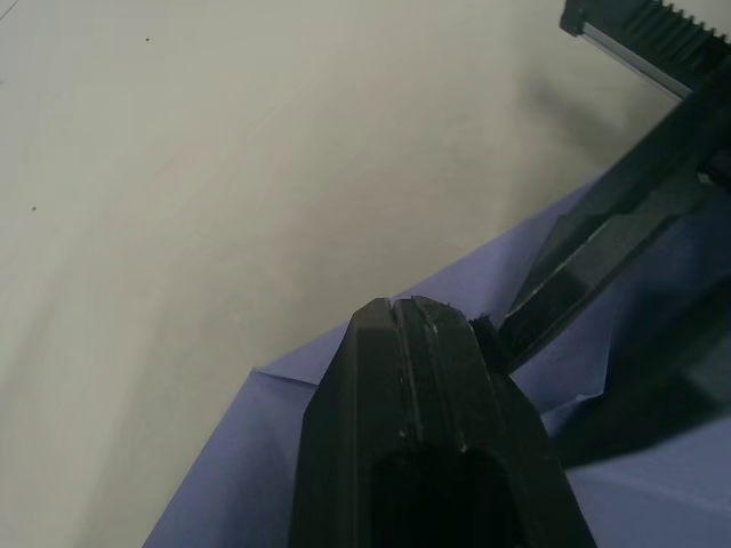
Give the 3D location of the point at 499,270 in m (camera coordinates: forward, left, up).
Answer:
(0.105, -0.031, 0.001)

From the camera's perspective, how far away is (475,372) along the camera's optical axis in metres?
0.07

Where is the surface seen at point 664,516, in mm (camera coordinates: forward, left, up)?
(76, -51, -42)

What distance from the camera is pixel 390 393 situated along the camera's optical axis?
6.2 cm

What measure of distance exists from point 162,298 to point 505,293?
9.5 centimetres

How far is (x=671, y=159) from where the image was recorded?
0.261ft

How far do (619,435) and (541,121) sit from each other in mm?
83

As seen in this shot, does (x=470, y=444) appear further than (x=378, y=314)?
No

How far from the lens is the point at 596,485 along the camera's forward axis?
0.265 feet

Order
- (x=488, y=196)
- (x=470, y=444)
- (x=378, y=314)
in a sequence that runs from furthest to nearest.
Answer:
(x=488, y=196), (x=378, y=314), (x=470, y=444)

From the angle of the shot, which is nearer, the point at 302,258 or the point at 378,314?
the point at 378,314

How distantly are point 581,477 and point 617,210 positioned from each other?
0.160 feet

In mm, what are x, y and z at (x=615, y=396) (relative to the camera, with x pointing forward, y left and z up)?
(75, -42, -21)

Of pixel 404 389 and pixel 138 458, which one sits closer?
pixel 404 389

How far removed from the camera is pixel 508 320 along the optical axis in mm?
78

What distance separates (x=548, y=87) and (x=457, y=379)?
0.10 metres

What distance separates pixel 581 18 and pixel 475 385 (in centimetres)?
8.4

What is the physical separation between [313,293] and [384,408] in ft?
0.20

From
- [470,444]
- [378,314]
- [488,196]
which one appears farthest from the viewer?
[488,196]

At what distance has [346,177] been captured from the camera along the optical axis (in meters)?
0.13

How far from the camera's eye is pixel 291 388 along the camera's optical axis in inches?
4.04

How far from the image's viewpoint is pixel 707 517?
0.243 feet

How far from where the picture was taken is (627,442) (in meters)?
0.07
